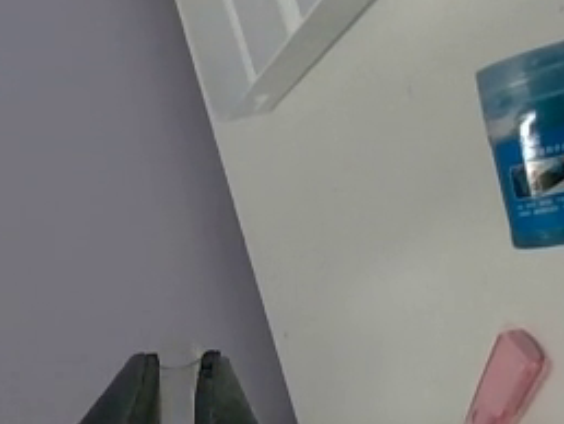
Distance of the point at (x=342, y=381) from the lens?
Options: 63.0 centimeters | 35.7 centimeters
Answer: 63.0 centimeters
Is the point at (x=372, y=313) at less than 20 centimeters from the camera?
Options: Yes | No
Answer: No
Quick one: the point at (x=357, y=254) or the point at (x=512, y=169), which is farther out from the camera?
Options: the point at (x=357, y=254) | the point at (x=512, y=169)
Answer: the point at (x=357, y=254)
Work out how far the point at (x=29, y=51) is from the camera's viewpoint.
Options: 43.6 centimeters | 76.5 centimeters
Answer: 76.5 centimeters
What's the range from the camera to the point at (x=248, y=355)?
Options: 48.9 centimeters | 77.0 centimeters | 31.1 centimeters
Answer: 77.0 centimeters
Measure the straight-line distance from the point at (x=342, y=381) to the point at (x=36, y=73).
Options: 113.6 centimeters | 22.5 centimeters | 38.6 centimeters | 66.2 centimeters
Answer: 38.6 centimeters
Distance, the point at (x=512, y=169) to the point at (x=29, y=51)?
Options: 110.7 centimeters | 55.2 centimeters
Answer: 55.2 centimeters
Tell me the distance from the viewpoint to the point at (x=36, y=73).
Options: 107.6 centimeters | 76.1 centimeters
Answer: 76.1 centimeters
